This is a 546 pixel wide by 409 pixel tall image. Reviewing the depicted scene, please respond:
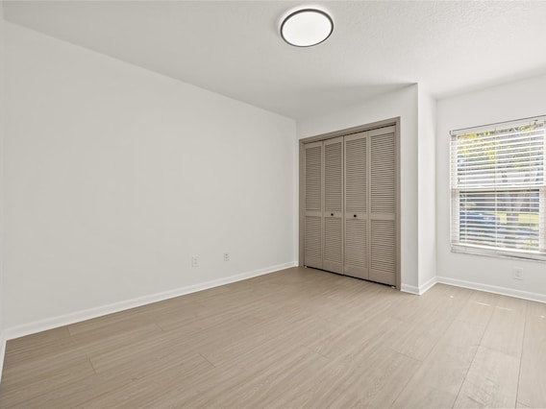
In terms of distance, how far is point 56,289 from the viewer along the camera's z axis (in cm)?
244

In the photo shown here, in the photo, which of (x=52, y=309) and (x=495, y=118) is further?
(x=495, y=118)

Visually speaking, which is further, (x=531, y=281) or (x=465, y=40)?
(x=531, y=281)

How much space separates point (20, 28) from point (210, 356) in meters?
3.00

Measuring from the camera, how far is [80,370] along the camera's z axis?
182 centimetres

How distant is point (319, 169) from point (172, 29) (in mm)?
2766

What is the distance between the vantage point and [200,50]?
8.37 ft

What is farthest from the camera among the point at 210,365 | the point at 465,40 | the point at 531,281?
the point at 531,281

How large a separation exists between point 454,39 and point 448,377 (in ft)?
8.54

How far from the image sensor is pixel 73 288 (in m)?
2.53

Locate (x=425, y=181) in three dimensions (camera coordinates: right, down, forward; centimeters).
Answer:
(190, -28, 329)

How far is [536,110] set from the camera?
2.84m

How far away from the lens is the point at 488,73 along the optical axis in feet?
9.22

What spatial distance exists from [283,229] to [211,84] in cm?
235

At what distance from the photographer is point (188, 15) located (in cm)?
209

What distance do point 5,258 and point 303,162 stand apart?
3.69 m

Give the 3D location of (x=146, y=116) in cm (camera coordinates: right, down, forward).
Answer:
(-134, -94, 296)

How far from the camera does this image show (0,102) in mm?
2023

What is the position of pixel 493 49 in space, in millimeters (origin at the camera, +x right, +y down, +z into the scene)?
(2006, -1409, 2374)

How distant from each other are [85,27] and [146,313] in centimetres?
256

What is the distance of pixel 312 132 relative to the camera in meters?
4.35

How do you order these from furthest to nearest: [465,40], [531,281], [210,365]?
[531,281], [465,40], [210,365]
